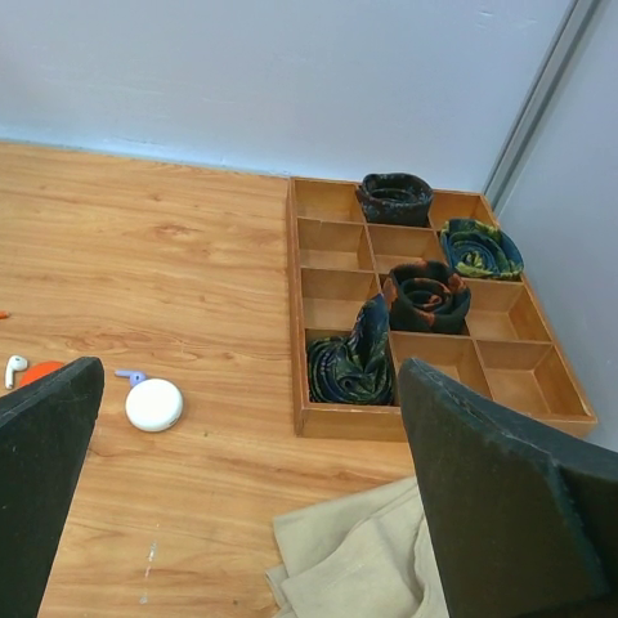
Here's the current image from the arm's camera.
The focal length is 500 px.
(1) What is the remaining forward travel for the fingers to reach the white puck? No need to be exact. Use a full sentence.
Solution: Only counting the approach direction, the white puck is forward of the fingertip plane by 140 mm.
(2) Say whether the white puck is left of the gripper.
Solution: yes
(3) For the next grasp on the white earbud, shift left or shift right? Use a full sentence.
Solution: For alignment with the white earbud, the direction of travel is left.
